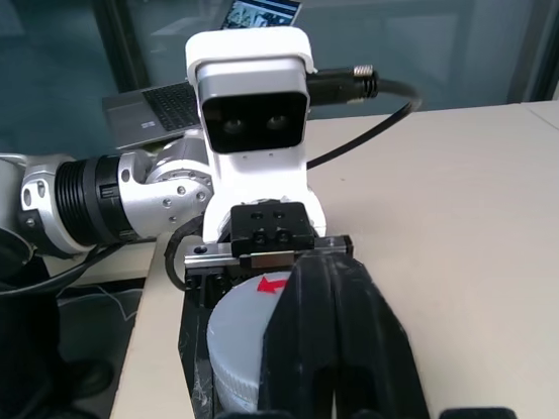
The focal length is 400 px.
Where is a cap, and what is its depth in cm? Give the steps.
Location: (239, 338)
Edge pixels: (222, 407), (254, 277)
Size in the image = √((254 − 222)² + (407 − 277)²) = 134 px
Actual size ≈ 4.3 cm
Distance from the camera = focal length × actual size / size in the image = 400 × 4.3 / 134 = 12.8 cm
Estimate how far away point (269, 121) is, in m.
0.182
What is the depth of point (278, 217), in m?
0.190
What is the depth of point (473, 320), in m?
0.345
